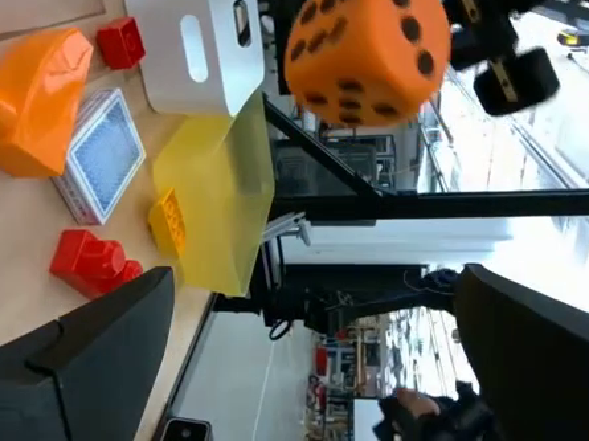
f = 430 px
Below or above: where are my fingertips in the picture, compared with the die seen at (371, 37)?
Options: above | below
below
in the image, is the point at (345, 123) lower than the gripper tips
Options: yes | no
no
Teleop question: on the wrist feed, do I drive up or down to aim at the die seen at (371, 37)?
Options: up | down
up
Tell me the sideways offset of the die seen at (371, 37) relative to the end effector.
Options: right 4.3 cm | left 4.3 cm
right 4.3 cm
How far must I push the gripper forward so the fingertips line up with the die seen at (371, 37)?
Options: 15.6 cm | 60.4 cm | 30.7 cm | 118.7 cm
15.6 cm
